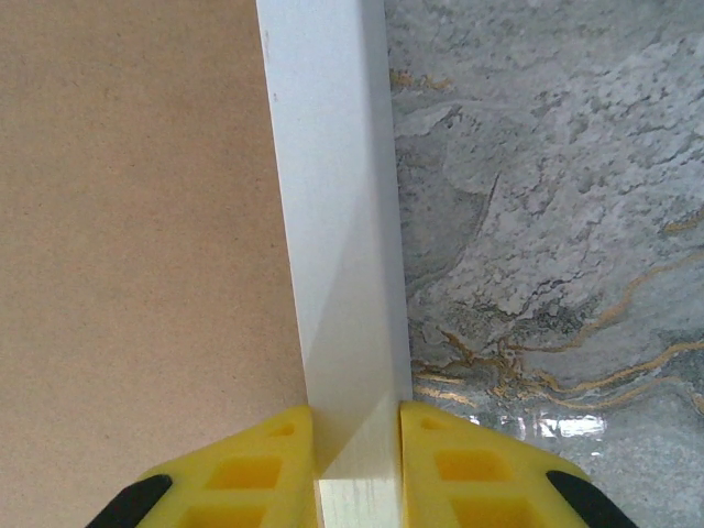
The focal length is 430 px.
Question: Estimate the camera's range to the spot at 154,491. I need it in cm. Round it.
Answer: About 6 cm

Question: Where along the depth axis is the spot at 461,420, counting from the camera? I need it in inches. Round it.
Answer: About 3 in

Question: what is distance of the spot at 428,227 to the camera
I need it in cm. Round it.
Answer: About 10 cm

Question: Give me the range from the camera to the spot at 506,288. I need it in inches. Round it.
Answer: About 4 in

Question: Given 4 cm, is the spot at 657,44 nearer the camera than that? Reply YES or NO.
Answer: NO

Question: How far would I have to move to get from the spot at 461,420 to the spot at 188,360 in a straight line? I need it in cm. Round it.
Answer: About 8 cm

